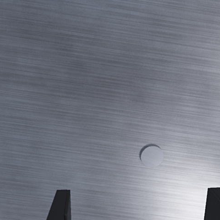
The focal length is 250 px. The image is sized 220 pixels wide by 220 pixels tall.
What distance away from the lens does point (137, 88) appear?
219 millimetres

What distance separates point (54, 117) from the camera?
0.219 meters

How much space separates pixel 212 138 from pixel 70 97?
0.136 meters

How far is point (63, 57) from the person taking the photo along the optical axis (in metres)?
0.207

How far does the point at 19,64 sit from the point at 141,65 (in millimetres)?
105

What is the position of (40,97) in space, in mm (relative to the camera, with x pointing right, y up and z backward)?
(-62, 11, -214)

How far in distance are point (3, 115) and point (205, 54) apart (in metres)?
0.185

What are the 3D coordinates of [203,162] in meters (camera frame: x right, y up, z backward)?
(0.088, -0.050, -0.240)

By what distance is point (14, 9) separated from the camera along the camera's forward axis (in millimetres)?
195

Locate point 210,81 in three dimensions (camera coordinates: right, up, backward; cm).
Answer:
(8.8, 2.5, -22.2)

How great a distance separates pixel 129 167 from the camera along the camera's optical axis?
23.6 centimetres

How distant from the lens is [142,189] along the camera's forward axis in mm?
243

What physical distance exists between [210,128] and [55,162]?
14.7 cm

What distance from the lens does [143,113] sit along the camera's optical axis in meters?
0.224

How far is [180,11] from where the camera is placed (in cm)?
20.6

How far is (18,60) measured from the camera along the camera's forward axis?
0.672ft
